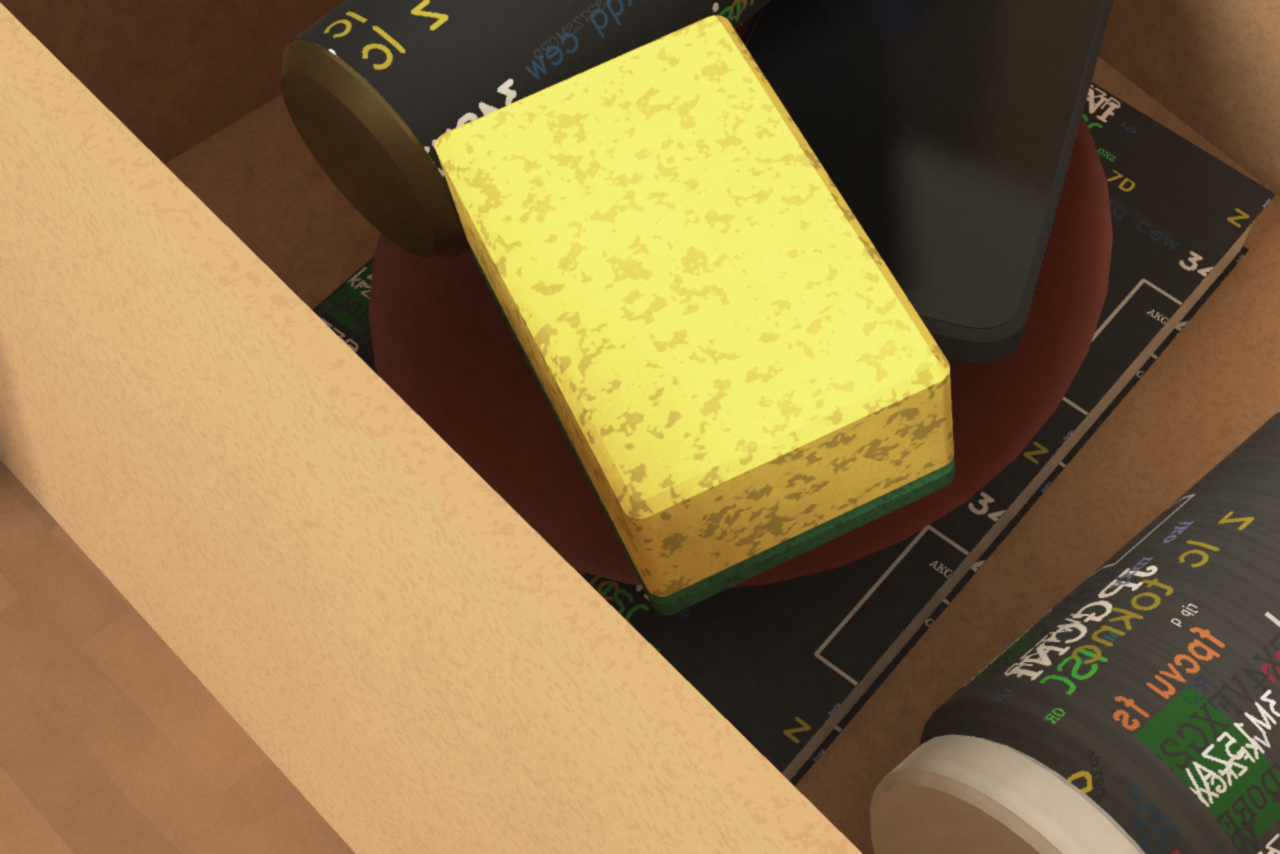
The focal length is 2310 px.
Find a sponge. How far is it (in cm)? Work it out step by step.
Pixel: (701, 312)
Opposite edges: (587, 70), (829, 540)
Apparent size = sqrt((829 - 587)^2 + (540 - 70)^2) = 529 px
Actual size ≈ 9.5 cm
Depth = focal length * actual size / apparent size = 2310 * 9.5 / 529 = 41.5 cm
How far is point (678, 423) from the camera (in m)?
0.372
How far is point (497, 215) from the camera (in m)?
0.399
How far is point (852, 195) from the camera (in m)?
0.453
